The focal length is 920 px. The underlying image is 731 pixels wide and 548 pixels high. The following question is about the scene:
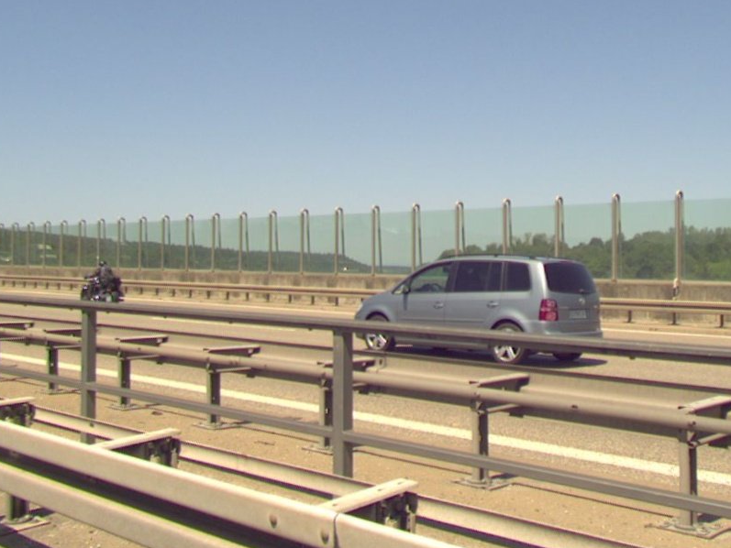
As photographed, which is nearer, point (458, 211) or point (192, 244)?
point (458, 211)

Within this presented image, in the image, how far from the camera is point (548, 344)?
12770 mm

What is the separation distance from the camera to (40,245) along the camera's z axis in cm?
5188

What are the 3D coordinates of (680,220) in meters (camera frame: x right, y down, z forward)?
(8.71, -1.45, 24.73)

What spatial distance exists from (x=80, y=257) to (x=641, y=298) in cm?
4162

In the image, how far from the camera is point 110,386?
35.7 ft

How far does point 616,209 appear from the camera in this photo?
2621cm

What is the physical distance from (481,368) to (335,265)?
21.4 meters

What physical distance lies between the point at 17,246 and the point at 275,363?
2031 inches

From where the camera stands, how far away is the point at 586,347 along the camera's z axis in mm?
12355

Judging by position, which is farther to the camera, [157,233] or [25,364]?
[157,233]

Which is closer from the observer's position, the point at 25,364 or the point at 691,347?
the point at 691,347

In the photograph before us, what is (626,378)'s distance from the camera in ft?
40.8

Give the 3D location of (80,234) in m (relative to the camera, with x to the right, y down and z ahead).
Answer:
(-14.89, -2.08, 49.20)

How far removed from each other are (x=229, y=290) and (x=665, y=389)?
27.9 meters

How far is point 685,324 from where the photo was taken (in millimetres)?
11370

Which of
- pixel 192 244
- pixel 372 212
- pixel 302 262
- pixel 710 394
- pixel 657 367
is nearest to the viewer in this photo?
pixel 710 394

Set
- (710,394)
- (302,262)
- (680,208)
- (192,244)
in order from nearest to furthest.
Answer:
(710,394), (680,208), (302,262), (192,244)

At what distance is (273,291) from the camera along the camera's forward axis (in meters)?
35.4

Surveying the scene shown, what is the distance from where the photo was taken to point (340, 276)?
114ft

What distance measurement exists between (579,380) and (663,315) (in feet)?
4.65

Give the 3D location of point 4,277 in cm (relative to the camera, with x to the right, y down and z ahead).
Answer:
(-2106, 13, 5528)

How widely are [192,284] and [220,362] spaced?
3499 cm
